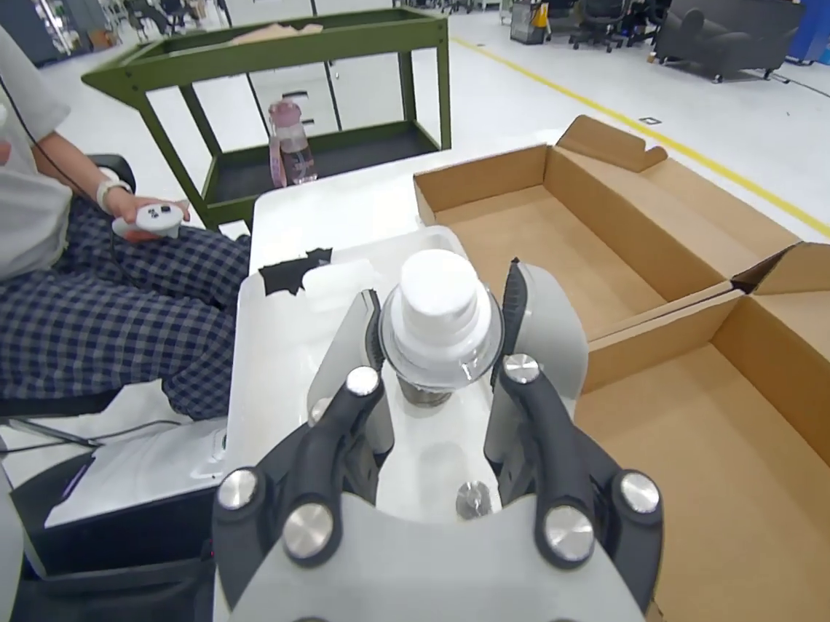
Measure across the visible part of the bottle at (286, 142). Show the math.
Physical size ≈ 10.1 cm
Opposite edges: (270, 147), (307, 137)
Size in pixels = sqrt((307 - 270)^2 + (147 - 137)^2) = 38 px
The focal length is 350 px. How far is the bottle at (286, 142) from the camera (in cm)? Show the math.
Depth = focal length * physical size / size in pixels = 350 * 10.1 / 38 = 93.0 cm
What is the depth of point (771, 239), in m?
0.443
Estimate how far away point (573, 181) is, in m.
0.479
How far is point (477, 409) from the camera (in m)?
0.313
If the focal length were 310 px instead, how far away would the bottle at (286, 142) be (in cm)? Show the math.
Depth = focal length * physical size / size in pixels = 310 * 10.1 / 38 = 82.4 cm
